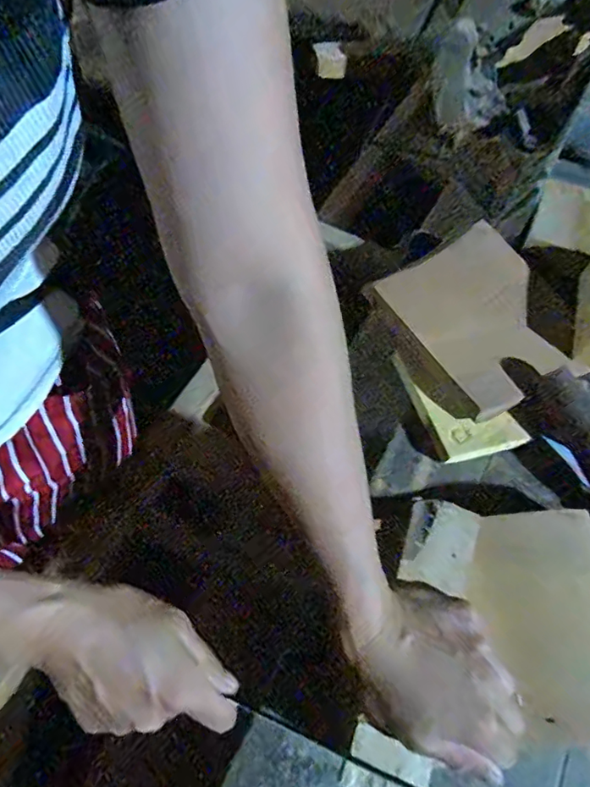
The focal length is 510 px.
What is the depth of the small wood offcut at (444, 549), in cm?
38.6
